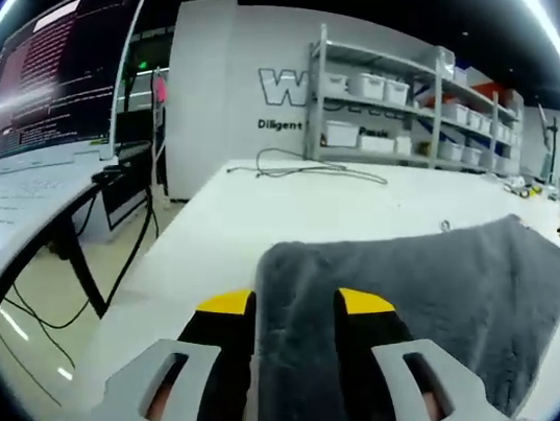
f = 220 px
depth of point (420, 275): 22.3cm
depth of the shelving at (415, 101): 212.8cm
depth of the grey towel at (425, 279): 21.6cm
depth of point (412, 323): 15.8cm
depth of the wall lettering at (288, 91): 240.2cm
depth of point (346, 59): 207.7cm
